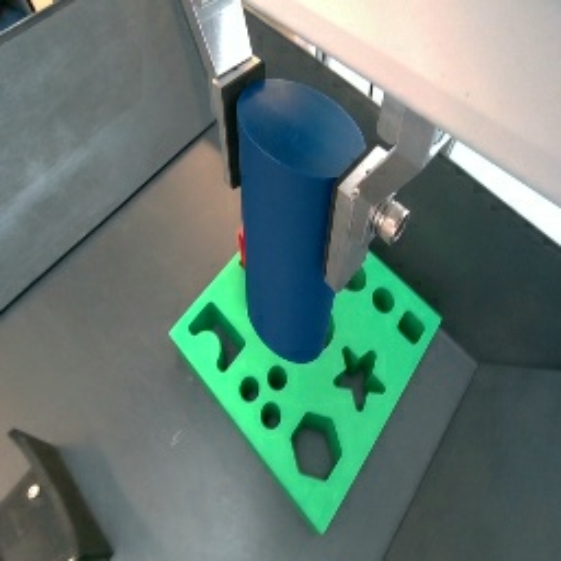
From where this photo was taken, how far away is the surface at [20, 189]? 45.5 centimetres
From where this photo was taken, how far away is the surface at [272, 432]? 35.5 centimetres
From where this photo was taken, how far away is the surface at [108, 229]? 50.9 centimetres
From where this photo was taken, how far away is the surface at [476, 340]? 42.6 centimetres
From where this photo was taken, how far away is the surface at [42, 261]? 47.1 centimetres
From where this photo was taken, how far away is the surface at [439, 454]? 39.0 centimetres
